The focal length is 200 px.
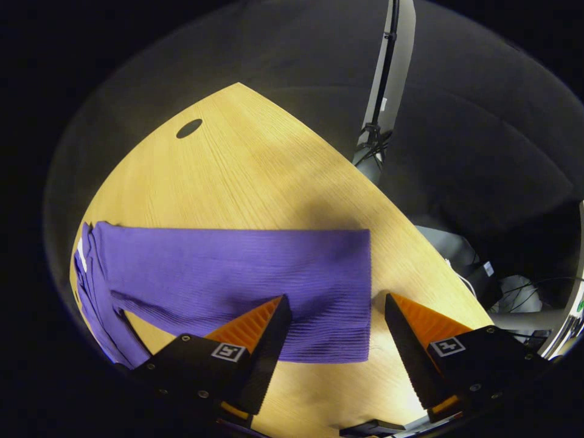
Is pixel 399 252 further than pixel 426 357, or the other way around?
pixel 399 252

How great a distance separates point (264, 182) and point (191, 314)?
0.531ft

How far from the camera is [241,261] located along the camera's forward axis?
0.522 feet

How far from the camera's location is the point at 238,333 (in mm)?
92

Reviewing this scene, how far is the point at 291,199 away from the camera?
17.6 cm

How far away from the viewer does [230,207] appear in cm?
18.7

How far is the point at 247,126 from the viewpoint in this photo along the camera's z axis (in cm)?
24.1

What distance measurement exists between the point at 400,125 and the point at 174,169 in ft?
1.999

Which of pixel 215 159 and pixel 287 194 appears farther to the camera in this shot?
pixel 215 159

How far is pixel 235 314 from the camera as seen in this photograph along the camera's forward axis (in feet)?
0.456

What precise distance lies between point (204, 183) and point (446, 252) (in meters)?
1.006

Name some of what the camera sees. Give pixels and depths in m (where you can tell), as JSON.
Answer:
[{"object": "purple ribbed long-sleeved garment", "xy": [95, 292]}, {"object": "light wooden bench", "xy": [255, 176], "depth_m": 0.197}, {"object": "grey pole", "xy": [399, 75]}]

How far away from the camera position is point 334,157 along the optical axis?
7.38 inches

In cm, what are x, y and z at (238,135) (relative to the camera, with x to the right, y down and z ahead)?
(-7.8, -12.5, 23.5)

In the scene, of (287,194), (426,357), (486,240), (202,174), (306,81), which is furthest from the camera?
(486,240)

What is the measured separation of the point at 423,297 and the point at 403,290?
0.067 feet

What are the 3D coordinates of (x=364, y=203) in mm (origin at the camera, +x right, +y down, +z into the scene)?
(62, -16, 160)

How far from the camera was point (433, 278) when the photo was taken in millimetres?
120
